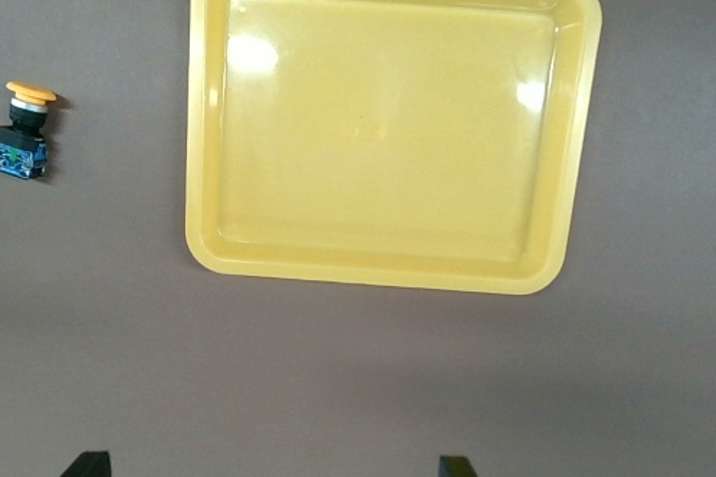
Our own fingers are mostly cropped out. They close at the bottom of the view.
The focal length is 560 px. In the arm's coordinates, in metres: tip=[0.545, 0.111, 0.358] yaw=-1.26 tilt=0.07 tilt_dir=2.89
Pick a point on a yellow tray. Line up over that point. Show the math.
Yellow tray: pixel (388, 112)
Going straight down, the gripper lands at: (314, 266)
Gap right in the image ≈ 0.066 m
Gap up in the image ≈ 0.135 m
Image right, in the arm's axes = (cos(yaw), sin(yaw)) = (cos(-1.26), sin(-1.26)) = (0.306, -0.952)
Image up, in the arm's axes = (-sin(yaw), cos(yaw)) = (0.952, 0.306)
Move = gap right * image right + gap up * image up = 0.066 * (0.306, -0.952) + 0.135 * (0.952, 0.306) = (0.149, -0.022) m
New position = tip + move = (0.545, 0.111) + (0.149, -0.022) = (0.694, 0.089) m
Distance to move = sqrt(0.149^2 + (-0.022)^2) = 0.151 m
Lined up before the move (within 0.02 m)? 0.151 >= 0.02, so no
